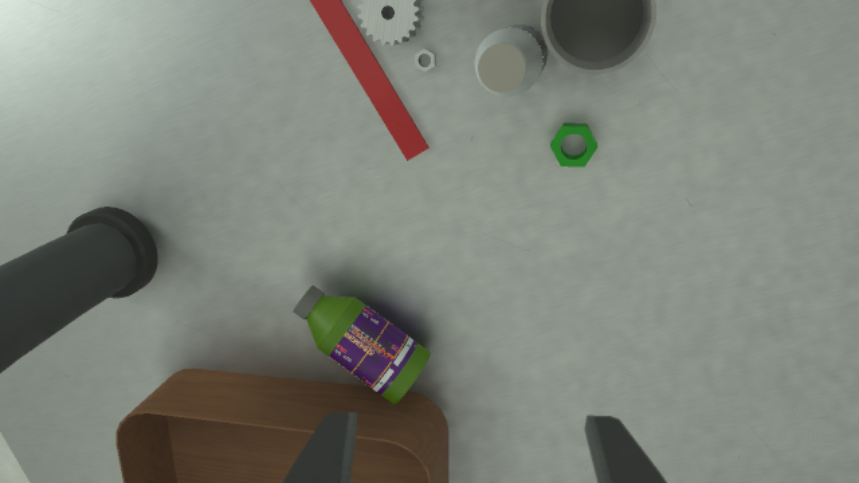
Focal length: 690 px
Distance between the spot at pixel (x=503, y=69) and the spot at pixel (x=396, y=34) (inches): 5 inches
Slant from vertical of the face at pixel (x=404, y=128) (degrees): 89 deg
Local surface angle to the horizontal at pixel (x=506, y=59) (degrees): 0 deg
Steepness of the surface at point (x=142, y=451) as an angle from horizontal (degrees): 90 deg
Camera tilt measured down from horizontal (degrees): 67 deg
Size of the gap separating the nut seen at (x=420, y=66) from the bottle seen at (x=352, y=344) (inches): 8 inches
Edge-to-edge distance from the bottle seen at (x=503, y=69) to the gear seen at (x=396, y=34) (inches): 2 inches
